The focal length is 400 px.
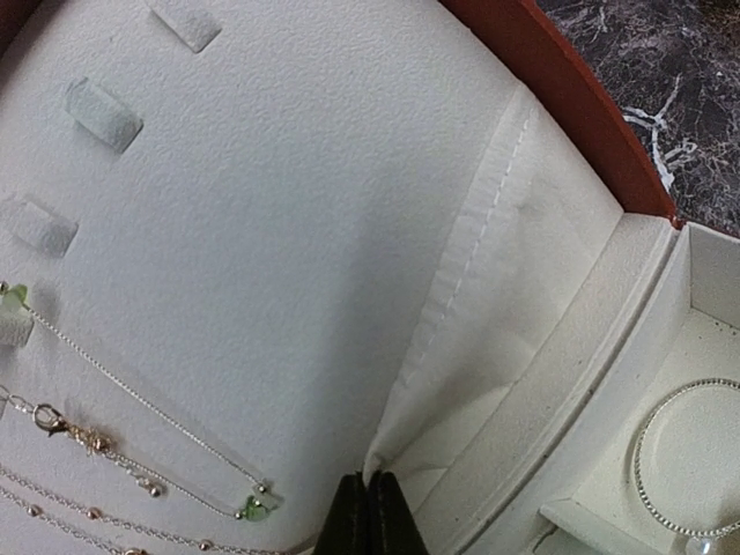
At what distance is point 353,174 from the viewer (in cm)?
8.4

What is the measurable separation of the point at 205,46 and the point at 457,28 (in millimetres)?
58

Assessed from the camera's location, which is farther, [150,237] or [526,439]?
[526,439]

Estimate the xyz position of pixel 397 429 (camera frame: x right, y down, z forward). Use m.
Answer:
(0.010, 0.040, 0.100)

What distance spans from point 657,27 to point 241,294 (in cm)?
32.2

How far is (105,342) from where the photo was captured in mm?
75

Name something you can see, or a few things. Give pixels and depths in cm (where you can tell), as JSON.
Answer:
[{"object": "green bead", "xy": [254, 507], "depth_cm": 9.5}, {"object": "thin hoop bracelet", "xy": [682, 463]}]

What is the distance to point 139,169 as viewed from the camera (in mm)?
70

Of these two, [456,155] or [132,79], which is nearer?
[132,79]

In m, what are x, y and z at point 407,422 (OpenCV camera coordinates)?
(0.013, 0.038, 0.100)

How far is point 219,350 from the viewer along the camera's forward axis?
0.08 metres

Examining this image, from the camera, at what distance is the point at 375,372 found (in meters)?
0.10

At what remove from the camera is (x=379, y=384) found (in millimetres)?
97

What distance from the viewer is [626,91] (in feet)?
0.63

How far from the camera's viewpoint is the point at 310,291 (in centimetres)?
8.7

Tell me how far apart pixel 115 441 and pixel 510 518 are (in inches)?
4.37
